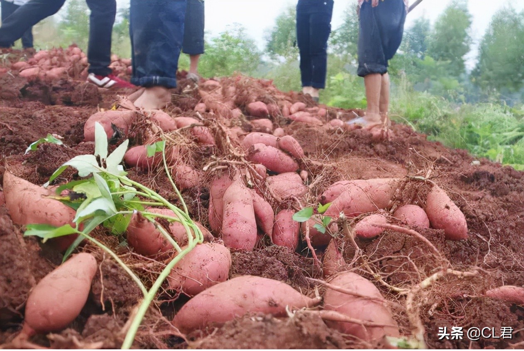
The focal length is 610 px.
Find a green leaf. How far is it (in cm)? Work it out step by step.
Position in the image: (48, 231)
Opposite edges: (25, 231), (76, 230)
Span in the image = sqrt((76 - 25)**2 + (231 - 230)**2) = 51 px
Actual span ~ 7.8 cm
Distance from the camera = focal length * actual span / span in the image = 610 * 7.8 / 51 = 93.3 cm
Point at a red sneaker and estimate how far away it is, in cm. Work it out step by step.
Position in the image: (108, 81)
Opposite edges: (87, 78), (135, 86)
Span in the image = sqrt((135 - 87)**2 + (86 - 78)**2) = 49 px
Actual span ~ 19.2 cm
Distance from the camera = focal length * actual span / span in the image = 610 * 19.2 / 49 = 239.0 cm
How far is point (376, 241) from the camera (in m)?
1.166
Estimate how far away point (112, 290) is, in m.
0.951
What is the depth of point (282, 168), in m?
1.444
